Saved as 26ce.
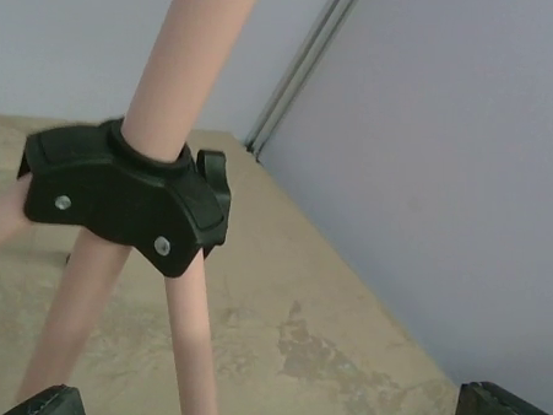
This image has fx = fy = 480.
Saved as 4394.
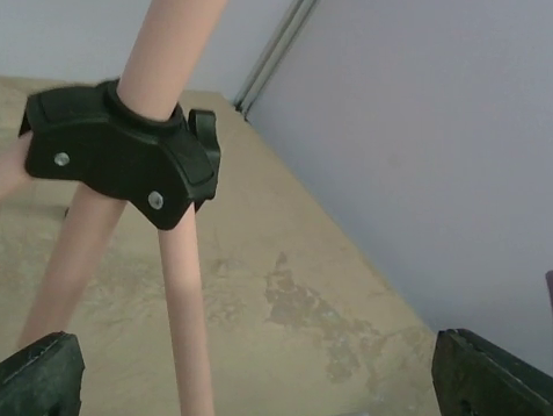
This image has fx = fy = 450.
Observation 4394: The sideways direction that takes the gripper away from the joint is right.
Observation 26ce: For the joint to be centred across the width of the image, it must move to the right.
